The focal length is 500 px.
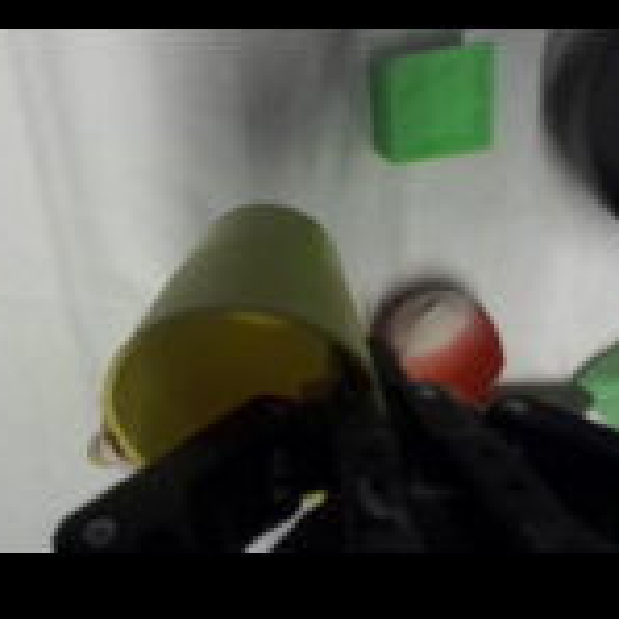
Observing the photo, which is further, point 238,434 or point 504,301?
point 504,301

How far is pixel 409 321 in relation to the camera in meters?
0.329

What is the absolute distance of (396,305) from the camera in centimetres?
37.0

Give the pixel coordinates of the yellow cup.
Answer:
(234, 355)

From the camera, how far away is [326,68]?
30.4cm

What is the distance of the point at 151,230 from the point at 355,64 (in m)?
0.169

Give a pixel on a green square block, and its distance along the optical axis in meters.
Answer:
(434, 101), 0.271 meters

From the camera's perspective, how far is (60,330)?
362mm

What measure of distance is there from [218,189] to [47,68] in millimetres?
124

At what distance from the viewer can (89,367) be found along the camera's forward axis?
14.76 inches

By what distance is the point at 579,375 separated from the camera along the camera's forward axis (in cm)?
39.7

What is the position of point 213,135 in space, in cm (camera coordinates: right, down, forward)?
(-6.1, -11.2, 31.5)

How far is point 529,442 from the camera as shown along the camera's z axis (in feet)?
0.368

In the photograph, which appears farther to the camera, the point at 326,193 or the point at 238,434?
the point at 326,193

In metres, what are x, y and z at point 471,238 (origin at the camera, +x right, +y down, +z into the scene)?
(0.111, -0.049, 0.354)

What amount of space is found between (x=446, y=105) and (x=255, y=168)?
122 mm

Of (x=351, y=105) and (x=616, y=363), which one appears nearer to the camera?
(x=351, y=105)

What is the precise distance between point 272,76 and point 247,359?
197 millimetres

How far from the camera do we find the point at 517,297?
1.225 ft
